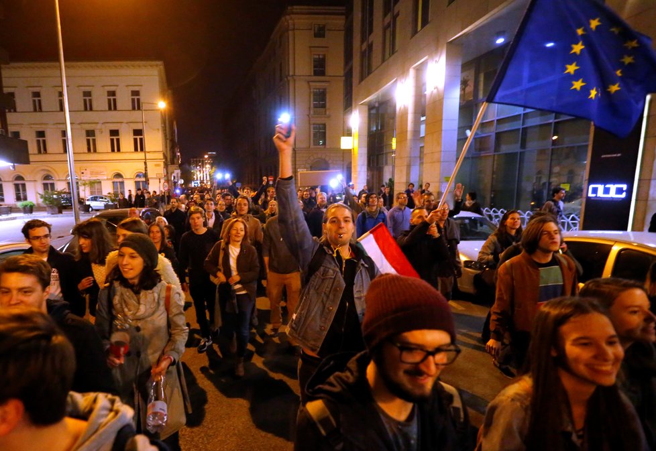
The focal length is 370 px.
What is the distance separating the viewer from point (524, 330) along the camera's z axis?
11.2ft

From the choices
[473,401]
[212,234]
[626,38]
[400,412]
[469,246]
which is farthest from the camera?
[469,246]

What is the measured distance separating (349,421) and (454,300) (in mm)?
6505

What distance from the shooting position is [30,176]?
40969mm

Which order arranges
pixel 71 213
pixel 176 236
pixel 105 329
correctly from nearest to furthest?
pixel 105 329
pixel 176 236
pixel 71 213

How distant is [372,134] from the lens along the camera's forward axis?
29.2 m

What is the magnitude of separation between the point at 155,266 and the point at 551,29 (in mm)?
4186

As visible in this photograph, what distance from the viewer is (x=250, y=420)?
3754mm

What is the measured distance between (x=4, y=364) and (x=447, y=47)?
1694cm

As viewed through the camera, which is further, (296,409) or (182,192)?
(182,192)

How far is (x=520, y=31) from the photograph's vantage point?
139 inches

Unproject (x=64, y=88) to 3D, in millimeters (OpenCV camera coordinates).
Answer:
(-8410, -4360, 11875)

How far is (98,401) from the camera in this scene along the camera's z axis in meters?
1.31

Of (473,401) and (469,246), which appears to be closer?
(473,401)

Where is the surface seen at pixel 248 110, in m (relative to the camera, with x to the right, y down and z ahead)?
(-15.58, -22.49, 73.06)

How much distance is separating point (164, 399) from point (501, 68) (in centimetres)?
409

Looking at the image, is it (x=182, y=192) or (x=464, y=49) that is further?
(x=182, y=192)

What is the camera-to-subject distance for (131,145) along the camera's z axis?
141 feet

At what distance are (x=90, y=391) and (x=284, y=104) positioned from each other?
45971 millimetres

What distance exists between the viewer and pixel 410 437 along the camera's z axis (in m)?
1.36

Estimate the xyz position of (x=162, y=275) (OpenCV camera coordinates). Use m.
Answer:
(-1.49, 0.45, 3.36)

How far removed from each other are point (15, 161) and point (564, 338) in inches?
678

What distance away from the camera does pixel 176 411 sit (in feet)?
9.01
